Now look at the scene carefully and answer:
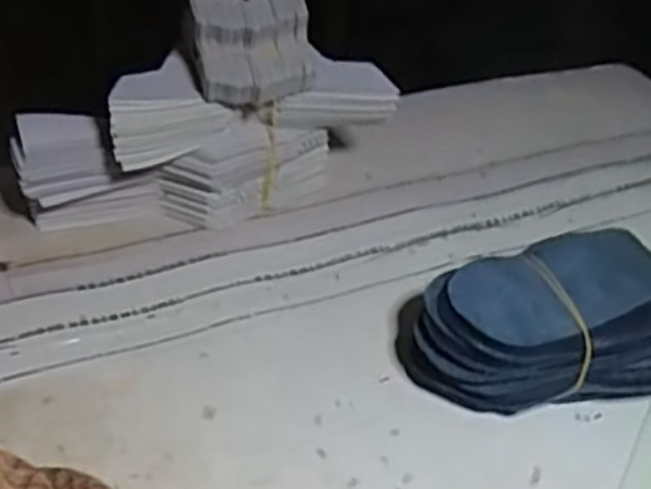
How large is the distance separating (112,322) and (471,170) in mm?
294

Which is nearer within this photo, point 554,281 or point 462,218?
point 554,281

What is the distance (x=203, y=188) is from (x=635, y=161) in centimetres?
33.8

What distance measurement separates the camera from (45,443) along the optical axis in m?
0.43

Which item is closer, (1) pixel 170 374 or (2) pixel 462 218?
(1) pixel 170 374

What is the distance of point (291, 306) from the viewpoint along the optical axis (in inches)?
20.41

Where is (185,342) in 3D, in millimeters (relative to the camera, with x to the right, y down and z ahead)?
(-80, 55, 488)

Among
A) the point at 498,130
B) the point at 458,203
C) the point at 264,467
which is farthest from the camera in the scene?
the point at 498,130

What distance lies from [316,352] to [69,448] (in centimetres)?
14.4

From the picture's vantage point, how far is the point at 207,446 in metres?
0.44

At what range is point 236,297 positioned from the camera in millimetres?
517

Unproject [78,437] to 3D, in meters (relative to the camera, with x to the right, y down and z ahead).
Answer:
(-0.125, 0.098, 0.433)

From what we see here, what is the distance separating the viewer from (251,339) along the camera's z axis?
496 mm

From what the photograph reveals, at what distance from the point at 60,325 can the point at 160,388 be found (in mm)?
72

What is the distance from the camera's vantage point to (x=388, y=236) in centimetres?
57.5

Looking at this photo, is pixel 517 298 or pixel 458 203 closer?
pixel 517 298

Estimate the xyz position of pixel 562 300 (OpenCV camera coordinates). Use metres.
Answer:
(0.126, 0.030, 0.465)

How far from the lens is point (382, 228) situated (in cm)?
57.9

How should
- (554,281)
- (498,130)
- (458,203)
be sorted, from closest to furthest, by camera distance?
(554,281) → (458,203) → (498,130)

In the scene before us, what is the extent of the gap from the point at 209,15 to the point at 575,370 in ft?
0.91

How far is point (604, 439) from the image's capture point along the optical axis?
46.4cm

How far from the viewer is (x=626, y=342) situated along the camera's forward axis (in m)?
0.45

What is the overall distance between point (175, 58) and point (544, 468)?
12.56 inches
